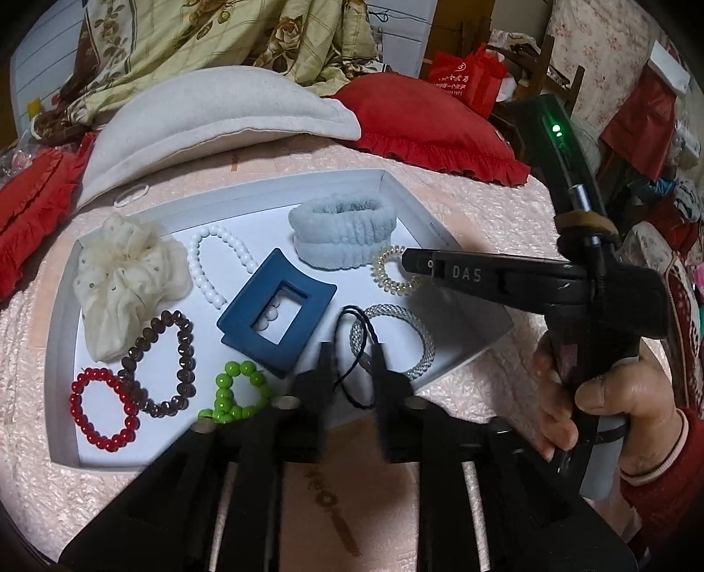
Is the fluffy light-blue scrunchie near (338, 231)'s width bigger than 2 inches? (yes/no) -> yes
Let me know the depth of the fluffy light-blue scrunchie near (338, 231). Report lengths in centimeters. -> 19.4
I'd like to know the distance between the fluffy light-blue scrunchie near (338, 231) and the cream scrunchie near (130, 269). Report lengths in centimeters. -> 15.7
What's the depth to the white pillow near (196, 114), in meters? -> 0.236
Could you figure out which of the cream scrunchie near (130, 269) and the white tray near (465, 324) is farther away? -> white tray
